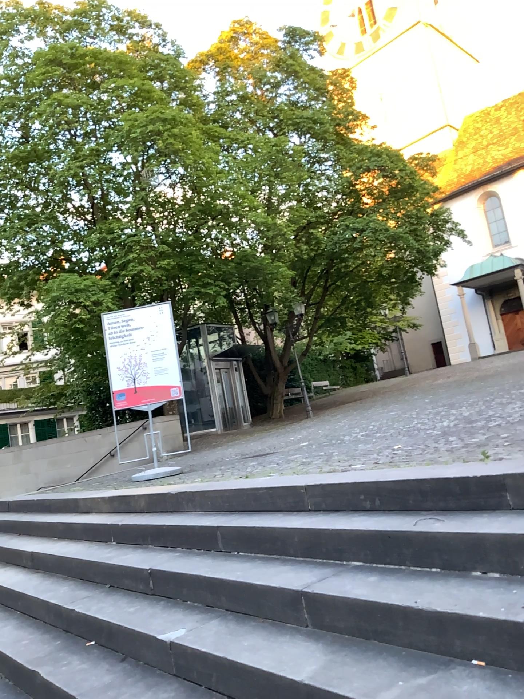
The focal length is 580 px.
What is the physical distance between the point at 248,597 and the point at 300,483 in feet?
2.71

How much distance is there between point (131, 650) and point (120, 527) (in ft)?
5.31

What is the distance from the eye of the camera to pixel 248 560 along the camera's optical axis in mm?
2867

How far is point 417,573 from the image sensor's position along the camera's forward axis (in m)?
2.14

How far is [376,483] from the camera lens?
283 centimetres

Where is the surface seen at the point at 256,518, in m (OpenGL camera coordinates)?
(-0.02, -1.02, -3.31)

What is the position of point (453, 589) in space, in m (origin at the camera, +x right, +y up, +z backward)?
(0.64, -0.83, -1.93)

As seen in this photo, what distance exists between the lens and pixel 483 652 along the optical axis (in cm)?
170

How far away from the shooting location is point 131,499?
15.0 ft

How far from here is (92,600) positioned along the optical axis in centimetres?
333

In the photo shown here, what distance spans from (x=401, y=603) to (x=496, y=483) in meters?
0.73

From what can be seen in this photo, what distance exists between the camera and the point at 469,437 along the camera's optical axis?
3.96m

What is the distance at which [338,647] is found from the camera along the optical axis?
6.58 feet

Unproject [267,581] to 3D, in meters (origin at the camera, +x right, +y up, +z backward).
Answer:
(0.03, -1.04, -2.49)

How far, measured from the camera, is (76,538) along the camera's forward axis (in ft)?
14.5
